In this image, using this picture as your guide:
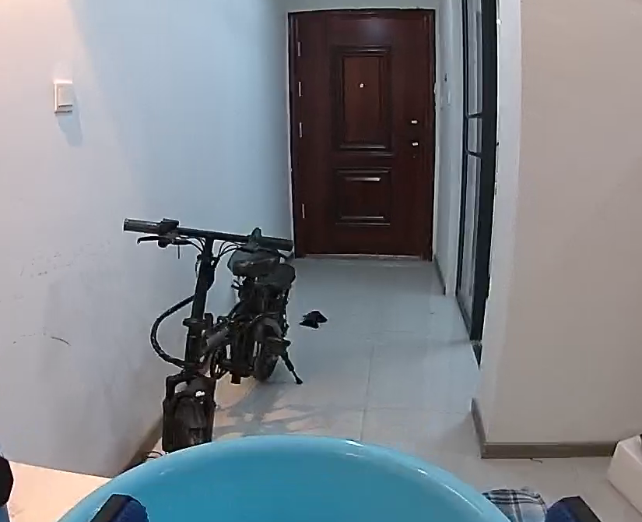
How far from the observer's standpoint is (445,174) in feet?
11.283

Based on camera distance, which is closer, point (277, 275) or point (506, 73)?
point (506, 73)

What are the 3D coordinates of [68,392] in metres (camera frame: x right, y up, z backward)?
(-0.729, -0.341, -1.197)

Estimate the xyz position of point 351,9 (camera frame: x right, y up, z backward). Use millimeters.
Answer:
(216, 2095, -3557)

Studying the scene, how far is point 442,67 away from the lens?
3.374 metres

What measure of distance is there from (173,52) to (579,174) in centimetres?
159.8

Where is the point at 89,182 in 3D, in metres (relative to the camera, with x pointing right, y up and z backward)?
(-0.701, 0.266, -1.333)

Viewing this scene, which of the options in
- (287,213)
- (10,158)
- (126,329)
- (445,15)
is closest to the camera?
(10,158)

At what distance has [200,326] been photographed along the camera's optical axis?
1.343 m

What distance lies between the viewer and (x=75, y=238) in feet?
4.148

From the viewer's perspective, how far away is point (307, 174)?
3.957m

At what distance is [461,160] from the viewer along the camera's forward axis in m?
2.896

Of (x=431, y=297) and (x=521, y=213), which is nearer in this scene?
(x=521, y=213)

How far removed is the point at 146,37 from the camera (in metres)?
1.589

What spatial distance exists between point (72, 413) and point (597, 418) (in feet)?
5.643

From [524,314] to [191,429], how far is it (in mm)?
1059

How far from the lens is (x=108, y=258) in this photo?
4.751ft

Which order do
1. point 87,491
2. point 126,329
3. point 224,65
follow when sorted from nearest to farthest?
point 87,491
point 126,329
point 224,65

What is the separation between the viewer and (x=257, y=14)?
9.485 feet

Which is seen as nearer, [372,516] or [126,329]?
[372,516]

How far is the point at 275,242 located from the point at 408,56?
2.858 metres

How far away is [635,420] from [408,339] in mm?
1349

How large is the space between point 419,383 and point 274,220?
184.8 centimetres
